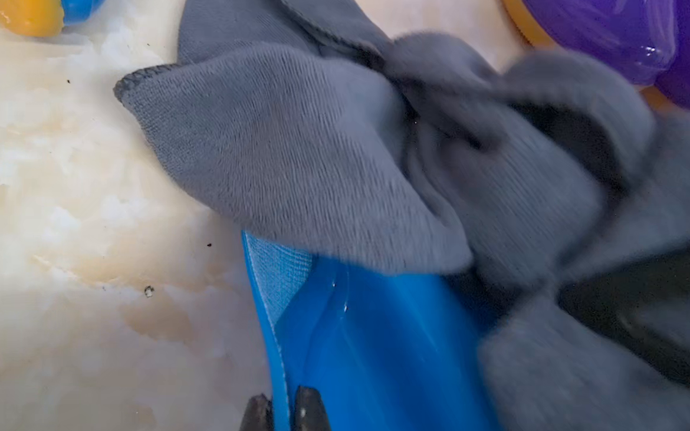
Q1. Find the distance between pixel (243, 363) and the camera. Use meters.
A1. Depth: 0.143 m.

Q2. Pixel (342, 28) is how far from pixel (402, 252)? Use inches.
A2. Around 4.5 in, point to point.

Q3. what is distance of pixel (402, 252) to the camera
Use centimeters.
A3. It's roughly 12.0 cm from the lens.

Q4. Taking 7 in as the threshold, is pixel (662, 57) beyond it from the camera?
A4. Yes.

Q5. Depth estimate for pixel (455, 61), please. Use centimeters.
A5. 14.6 cm.

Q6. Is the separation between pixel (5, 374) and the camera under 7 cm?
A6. No.

